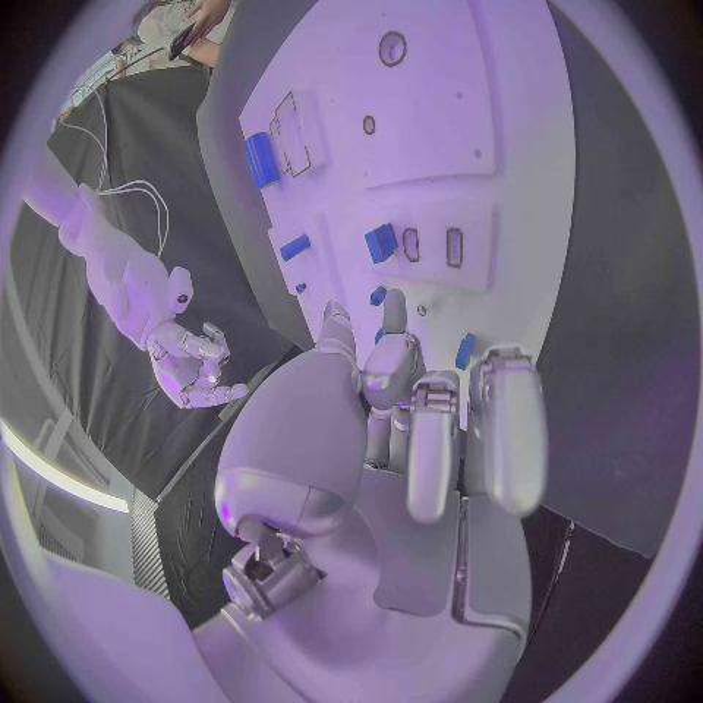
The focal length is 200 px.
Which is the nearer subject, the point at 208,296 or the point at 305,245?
the point at 305,245

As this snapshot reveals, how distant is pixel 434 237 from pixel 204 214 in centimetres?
102.4

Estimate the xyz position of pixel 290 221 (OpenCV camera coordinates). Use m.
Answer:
(-0.092, -0.152, 0.251)

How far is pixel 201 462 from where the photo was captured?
86.5cm

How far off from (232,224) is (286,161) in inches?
16.39

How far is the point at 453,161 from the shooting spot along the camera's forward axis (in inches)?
3.70

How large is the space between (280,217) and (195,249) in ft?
2.623

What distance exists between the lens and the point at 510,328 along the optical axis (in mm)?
129

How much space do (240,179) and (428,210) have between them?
401mm

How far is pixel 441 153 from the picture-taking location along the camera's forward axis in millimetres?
96

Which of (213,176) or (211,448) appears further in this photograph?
(211,448)

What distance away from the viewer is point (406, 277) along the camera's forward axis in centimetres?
18.2

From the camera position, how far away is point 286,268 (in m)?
0.327

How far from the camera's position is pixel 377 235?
144 millimetres

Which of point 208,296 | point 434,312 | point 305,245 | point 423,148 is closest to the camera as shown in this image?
point 423,148

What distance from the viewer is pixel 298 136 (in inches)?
5.85

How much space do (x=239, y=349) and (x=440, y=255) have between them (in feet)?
4.067

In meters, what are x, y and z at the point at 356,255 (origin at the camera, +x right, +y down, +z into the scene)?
(0.002, -0.089, 0.212)

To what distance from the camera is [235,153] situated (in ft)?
0.899

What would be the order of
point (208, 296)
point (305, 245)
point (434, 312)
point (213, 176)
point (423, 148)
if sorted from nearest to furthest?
point (423, 148) < point (434, 312) < point (305, 245) < point (213, 176) < point (208, 296)

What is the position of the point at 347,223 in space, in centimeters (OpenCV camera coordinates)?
(-0.8, -11.2, 19.5)

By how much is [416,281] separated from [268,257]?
0.358 meters

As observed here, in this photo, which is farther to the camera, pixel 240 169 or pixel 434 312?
pixel 240 169
